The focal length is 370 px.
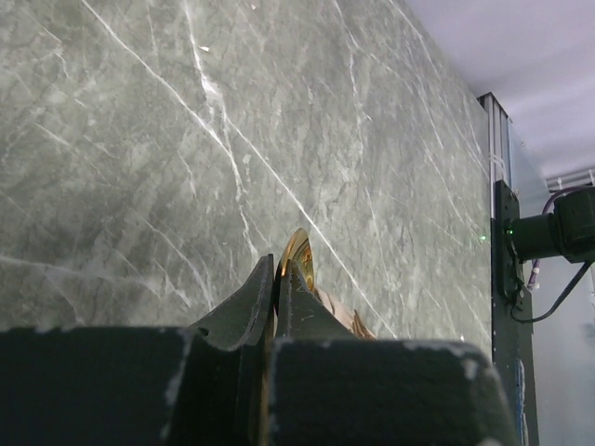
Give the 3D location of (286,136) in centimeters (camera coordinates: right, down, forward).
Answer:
(-0.8, -7.2, 29.4)

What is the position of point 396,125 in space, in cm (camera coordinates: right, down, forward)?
(11.4, -11.4, 41.5)

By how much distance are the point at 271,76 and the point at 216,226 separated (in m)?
0.143

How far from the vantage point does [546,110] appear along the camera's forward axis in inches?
26.38

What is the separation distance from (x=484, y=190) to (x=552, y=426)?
1.136ft

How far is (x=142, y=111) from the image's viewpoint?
217 mm

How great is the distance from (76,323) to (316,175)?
0.662 feet

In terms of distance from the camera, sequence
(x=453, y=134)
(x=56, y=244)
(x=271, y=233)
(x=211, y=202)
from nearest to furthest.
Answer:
1. (x=56, y=244)
2. (x=211, y=202)
3. (x=271, y=233)
4. (x=453, y=134)

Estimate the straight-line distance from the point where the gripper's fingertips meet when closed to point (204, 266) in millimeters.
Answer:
88

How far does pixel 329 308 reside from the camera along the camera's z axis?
24.3 centimetres

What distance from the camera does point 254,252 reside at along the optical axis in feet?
0.812

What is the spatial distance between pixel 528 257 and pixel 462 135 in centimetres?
20.2

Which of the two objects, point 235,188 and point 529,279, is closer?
point 235,188

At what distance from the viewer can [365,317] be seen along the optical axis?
0.306 meters

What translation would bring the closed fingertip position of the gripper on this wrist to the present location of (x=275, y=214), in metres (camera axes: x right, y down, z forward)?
(-0.009, -0.026, 0.118)

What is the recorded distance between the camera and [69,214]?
180 millimetres

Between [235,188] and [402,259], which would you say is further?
[402,259]

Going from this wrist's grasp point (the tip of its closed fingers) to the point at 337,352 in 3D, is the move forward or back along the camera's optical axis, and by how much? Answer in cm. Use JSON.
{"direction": "back", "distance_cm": 11.7}

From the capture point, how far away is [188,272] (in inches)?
8.40

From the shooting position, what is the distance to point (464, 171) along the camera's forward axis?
1.679 ft

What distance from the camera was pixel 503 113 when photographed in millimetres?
688

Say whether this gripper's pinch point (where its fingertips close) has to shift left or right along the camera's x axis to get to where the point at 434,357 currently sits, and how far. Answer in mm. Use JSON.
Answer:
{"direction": "right", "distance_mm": 18}

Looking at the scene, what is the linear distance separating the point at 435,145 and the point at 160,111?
0.362m

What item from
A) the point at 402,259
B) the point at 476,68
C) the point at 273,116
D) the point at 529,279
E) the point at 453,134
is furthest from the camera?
the point at 476,68

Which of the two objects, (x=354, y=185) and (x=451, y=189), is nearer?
(x=354, y=185)

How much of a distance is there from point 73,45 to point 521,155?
2.468 ft

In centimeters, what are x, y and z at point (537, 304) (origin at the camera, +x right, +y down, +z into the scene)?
(38.7, 12.7, 57.7)
